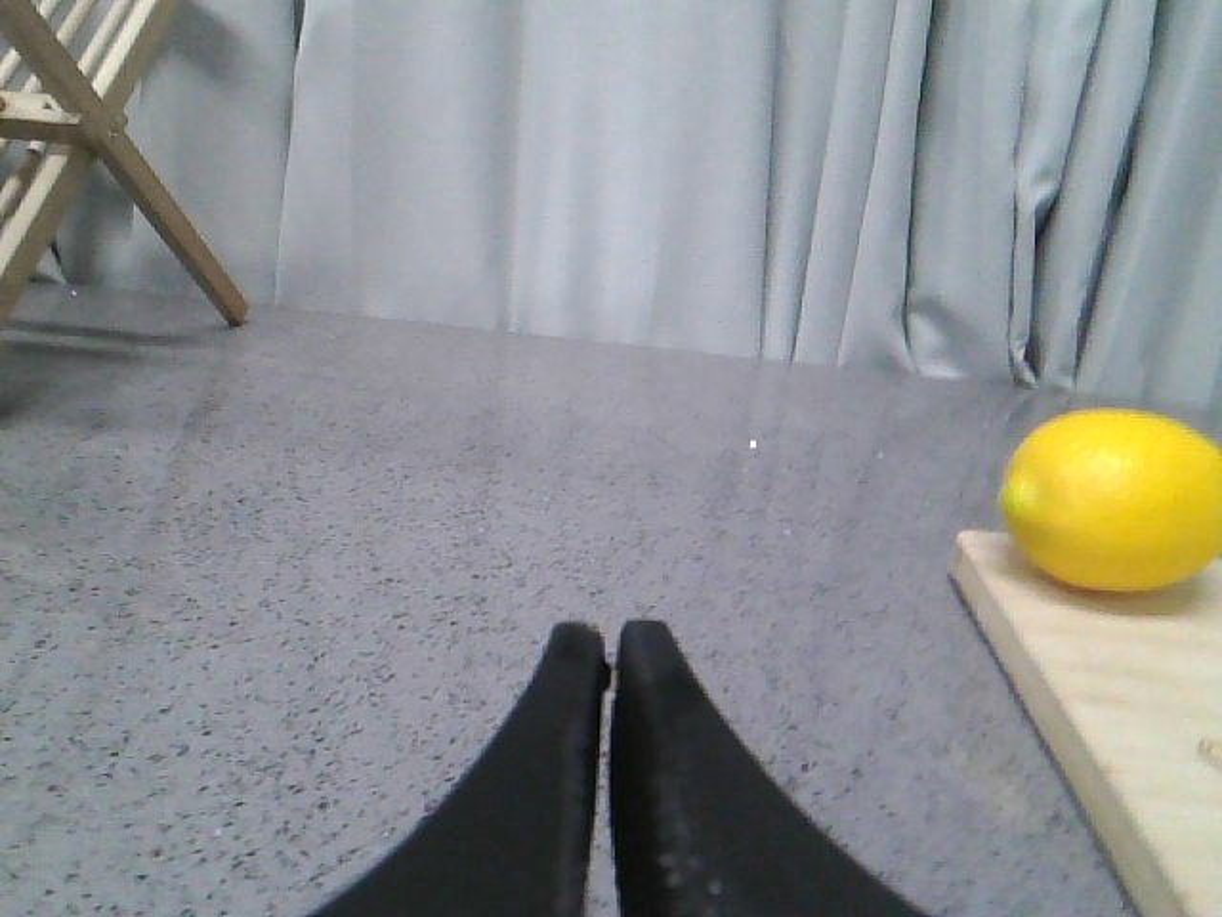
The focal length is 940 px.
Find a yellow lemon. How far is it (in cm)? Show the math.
Location: (1114, 497)
Endpoints: (1110, 407), (1110, 591)
Size in the image = 591 - 407 = 184 px
Physical size ~ 6.7 cm
Distance = focal length * physical size / size in the image = 940 * 6.7 / 184 = 34.2 cm
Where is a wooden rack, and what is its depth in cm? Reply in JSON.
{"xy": [75, 132], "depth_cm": 47.5}
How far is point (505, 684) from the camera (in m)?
0.29
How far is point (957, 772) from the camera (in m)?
0.27
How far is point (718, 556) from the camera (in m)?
0.39
